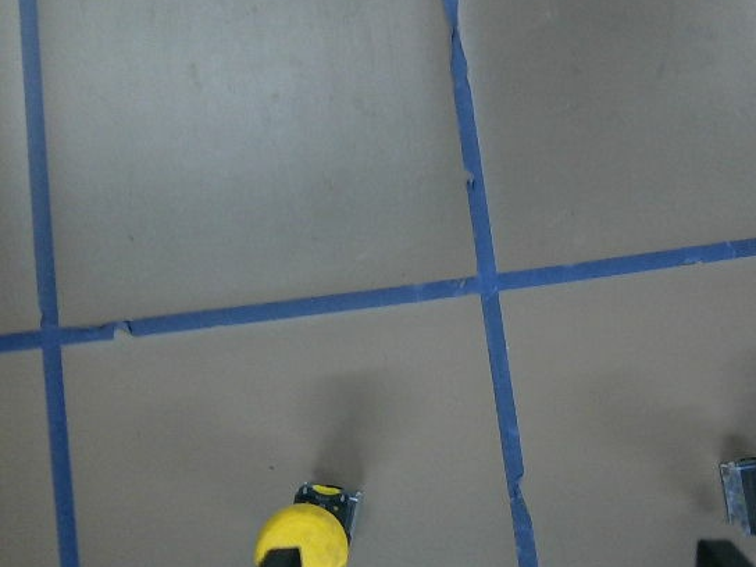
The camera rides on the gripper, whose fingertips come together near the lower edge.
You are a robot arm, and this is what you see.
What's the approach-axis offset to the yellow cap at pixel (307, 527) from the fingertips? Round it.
Approx. 0.11 meters.
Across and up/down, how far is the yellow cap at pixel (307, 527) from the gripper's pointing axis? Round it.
You'd move 0.07 meters to the left and 0.04 meters down.
